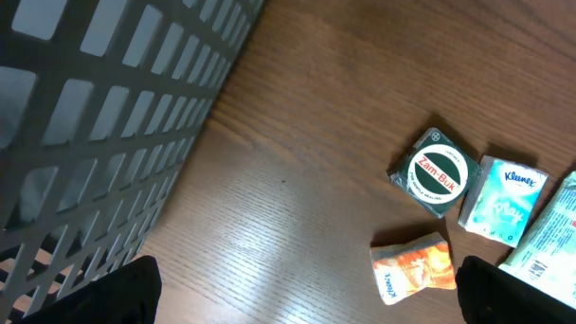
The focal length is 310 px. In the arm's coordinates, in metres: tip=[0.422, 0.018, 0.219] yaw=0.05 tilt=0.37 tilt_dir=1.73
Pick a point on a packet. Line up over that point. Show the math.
Packet: at (411, 264)
Where the gripper would land: (312, 179)
Offset right in the picture ≈ 0.095 m
Offset up in the picture ≈ -0.075 m
Picture right, in the arm's axes = (cos(yaw), sin(yaw)) = (cos(0.05), sin(0.05)) = (0.999, 0.050)
Picture up, in the arm's axes = (-sin(yaw), cos(yaw)) = (-0.050, 0.999)
Move = offset right * picture right + offset up * picture up = 0.095 * (0.999, 0.050) + (-0.075) * (-0.050, 0.999) = (0.099, -0.070) m
Target = tip + move = (0.422, 0.018) + (0.099, -0.070) = (0.521, -0.052) m
Length of the move = sqrt(0.099^2 + (-0.070)^2) = 0.121 m
Lined up before the move (within 0.02 m)? 0.121 >= 0.02, so no
